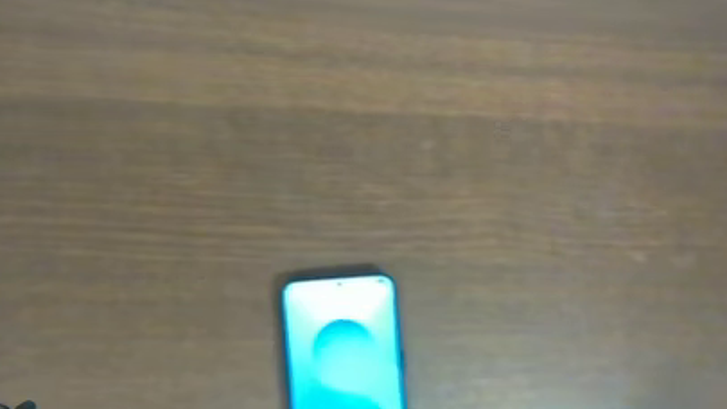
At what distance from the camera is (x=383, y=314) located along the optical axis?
1.254 ft

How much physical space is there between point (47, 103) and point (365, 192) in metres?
0.215

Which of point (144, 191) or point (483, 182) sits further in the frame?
point (483, 182)

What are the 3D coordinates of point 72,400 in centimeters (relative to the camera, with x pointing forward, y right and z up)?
(33.3, -17.6, -11.9)

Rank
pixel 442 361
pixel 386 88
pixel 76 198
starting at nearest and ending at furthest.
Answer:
pixel 76 198
pixel 442 361
pixel 386 88

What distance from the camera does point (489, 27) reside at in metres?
0.453

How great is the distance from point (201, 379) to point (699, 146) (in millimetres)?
416

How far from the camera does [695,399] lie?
441 millimetres

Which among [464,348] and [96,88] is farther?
[464,348]

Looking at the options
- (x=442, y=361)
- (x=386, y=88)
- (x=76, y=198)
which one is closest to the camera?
(x=76, y=198)

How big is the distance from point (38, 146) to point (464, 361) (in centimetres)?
31.3

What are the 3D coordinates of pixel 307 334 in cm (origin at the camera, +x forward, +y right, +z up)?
(36.9, -3.6, -8.4)

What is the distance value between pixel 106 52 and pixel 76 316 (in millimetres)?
173

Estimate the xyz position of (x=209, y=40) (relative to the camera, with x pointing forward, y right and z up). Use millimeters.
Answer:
(396, -105, 111)

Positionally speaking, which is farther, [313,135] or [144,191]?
[313,135]

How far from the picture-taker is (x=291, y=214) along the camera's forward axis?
38.9cm

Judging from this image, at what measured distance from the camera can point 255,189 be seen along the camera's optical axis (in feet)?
1.265

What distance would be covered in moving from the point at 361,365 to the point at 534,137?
0.212m

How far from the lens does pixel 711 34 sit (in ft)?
1.656

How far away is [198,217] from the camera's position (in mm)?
373

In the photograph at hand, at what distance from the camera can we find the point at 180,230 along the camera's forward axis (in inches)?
14.50

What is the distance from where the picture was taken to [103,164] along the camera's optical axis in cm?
36.3
